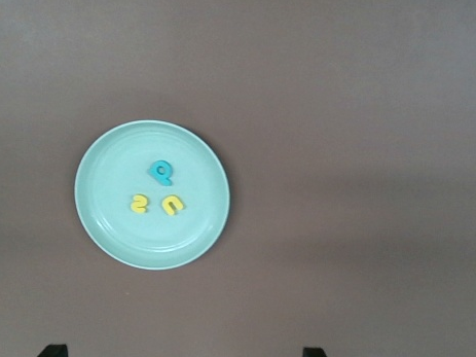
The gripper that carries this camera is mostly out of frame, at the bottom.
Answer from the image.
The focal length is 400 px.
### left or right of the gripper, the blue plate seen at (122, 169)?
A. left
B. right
A

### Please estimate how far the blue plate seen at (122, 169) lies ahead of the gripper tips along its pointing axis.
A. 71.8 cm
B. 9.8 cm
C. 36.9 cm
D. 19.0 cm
C

